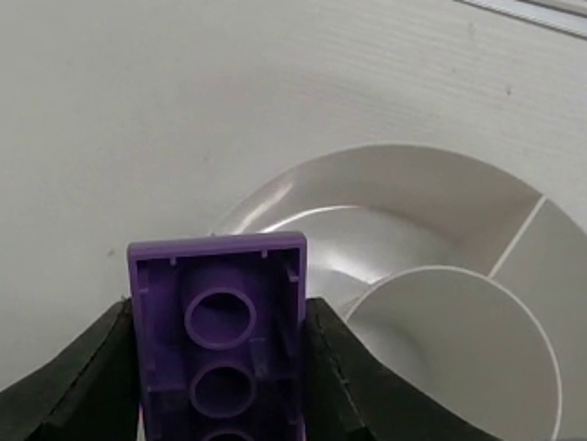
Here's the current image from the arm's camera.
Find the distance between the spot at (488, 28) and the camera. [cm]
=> roughly 34.7 cm
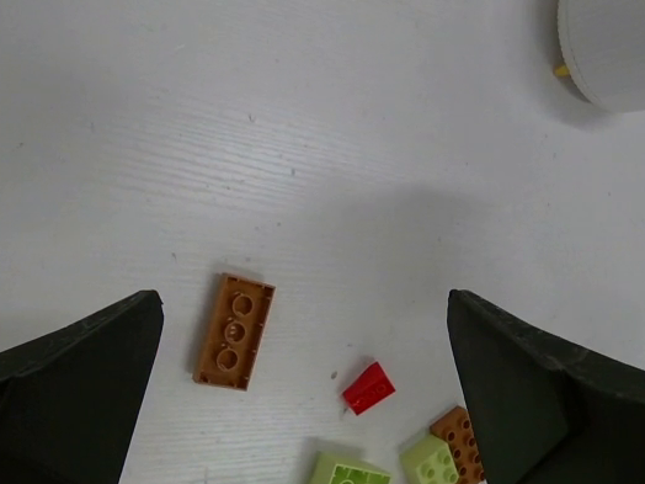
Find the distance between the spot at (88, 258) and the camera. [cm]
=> roughly 25.0 cm
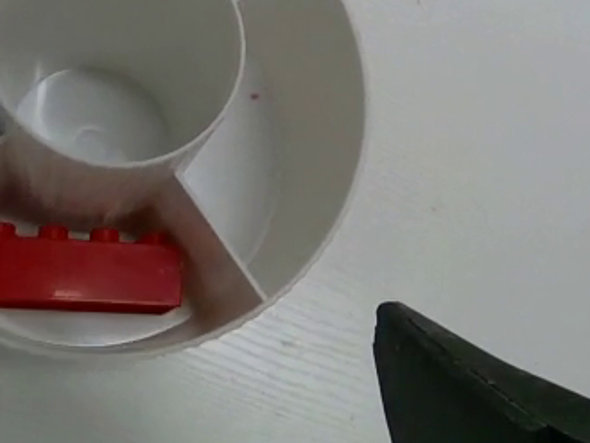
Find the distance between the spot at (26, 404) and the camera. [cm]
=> roughly 24.8 cm
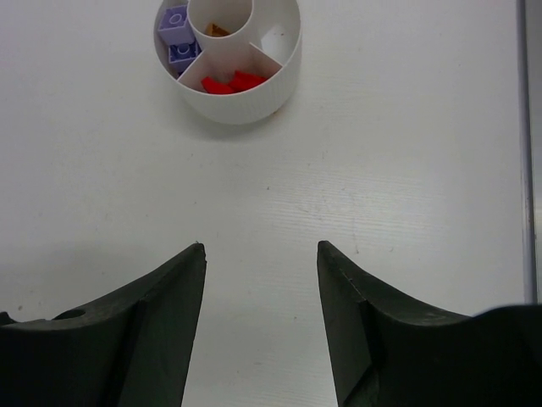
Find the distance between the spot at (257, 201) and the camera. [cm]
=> roughly 39.0 cm
